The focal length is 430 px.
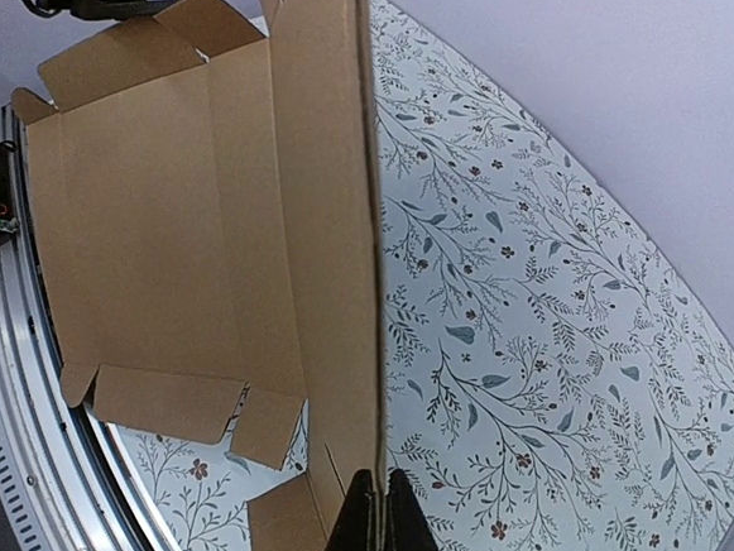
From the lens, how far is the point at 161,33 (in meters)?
0.248

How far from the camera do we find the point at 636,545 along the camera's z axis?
0.351m

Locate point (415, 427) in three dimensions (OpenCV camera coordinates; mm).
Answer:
(46, 147, 398)

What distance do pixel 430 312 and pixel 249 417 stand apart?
0.222m

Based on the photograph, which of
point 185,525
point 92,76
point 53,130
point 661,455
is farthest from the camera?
point 661,455

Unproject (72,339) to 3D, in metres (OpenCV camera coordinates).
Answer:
(-0.291, 0.065, 0.356)

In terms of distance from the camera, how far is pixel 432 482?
37.5 centimetres

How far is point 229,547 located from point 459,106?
64.2 cm

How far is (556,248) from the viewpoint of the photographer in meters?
0.516

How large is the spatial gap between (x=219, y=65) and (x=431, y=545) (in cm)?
31.3

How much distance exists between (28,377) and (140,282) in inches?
8.12

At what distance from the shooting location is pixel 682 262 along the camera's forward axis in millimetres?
516

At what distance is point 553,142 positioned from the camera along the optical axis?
611 millimetres

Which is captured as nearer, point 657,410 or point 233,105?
point 233,105

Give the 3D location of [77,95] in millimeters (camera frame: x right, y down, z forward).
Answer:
(-243, -148, 282)

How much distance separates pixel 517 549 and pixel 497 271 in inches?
12.18

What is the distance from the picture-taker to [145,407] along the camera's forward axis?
339mm

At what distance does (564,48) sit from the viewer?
1.709 feet

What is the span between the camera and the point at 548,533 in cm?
35.7

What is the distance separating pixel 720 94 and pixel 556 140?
282 millimetres

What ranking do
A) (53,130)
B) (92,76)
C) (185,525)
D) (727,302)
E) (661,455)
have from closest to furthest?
(92,76)
(53,130)
(185,525)
(661,455)
(727,302)

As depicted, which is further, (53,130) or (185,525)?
(185,525)
